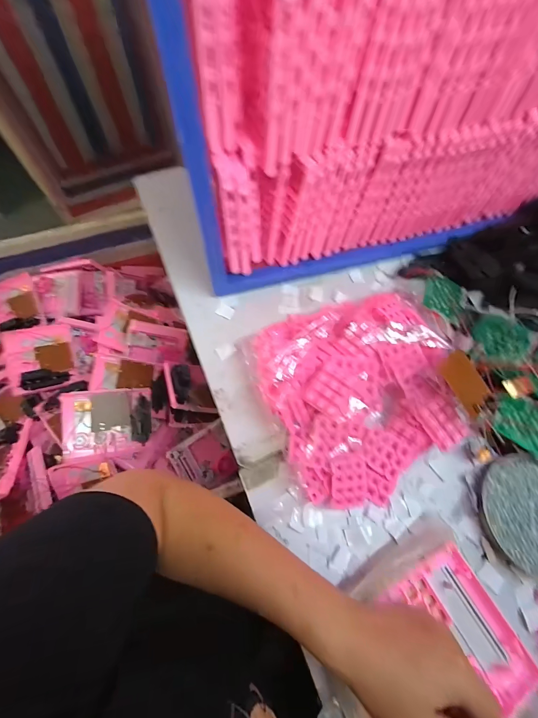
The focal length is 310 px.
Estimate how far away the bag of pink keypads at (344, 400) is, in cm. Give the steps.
Endpoints: (324, 306), (386, 504)
True size ≈ 27.1 cm
Size in the image = √((386 − 324)² + (504 − 306)²) = 207 px
Distance from the camera = focal length × true size / size in the image = 310 × 27.1 / 207 = 40.6 cm
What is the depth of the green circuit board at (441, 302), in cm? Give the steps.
Endpoints: (425, 281), (464, 308)
True size ≈ 7.2 cm
Size in the image = √((464 − 425)² + (308 − 281)²) = 47 px
Distance from the camera = focal length × true size / size in the image = 310 × 7.2 / 47 = 47.5 cm
